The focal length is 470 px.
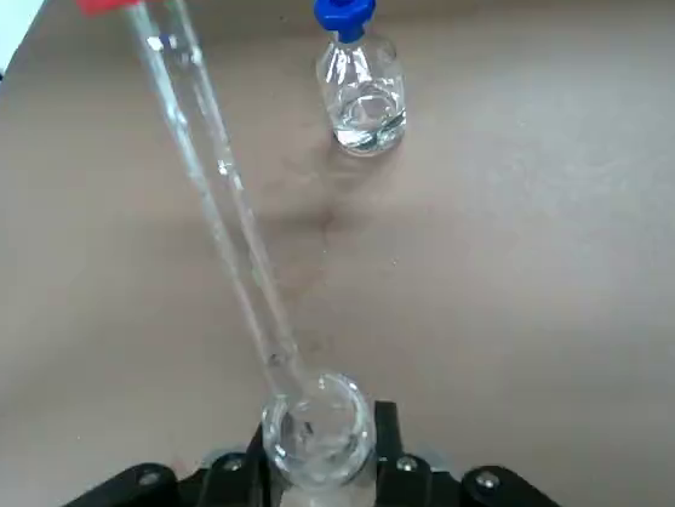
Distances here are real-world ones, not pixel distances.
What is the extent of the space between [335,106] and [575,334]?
8.38 inches

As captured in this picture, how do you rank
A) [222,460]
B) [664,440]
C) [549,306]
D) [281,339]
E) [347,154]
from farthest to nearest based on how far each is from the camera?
[347,154], [281,339], [549,306], [664,440], [222,460]

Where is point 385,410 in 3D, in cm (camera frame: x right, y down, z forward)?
(1.4, 4.7, 13.7)

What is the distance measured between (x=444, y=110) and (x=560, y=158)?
94mm

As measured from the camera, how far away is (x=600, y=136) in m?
0.32

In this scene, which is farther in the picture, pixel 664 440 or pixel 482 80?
pixel 482 80

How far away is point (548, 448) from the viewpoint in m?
0.23

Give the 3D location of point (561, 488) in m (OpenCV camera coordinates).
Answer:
(0.113, 0.118, 0.225)

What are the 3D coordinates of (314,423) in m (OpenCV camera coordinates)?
(-0.006, 0.048, 0.130)

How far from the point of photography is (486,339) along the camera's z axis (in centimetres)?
27.0

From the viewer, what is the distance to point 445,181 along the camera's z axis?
32.8cm

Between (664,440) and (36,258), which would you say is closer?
(664,440)

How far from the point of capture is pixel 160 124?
424 millimetres

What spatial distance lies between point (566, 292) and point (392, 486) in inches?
8.50

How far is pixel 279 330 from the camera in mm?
301

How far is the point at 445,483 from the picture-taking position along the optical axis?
0.346 ft

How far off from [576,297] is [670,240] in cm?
6.9

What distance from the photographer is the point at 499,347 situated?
265 mm

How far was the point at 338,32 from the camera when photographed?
28.5 centimetres

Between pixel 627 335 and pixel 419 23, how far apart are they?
306 mm

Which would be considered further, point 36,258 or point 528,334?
point 36,258

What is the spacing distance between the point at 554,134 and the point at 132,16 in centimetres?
44.9

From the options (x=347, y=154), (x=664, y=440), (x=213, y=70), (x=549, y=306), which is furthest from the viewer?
(x=213, y=70)
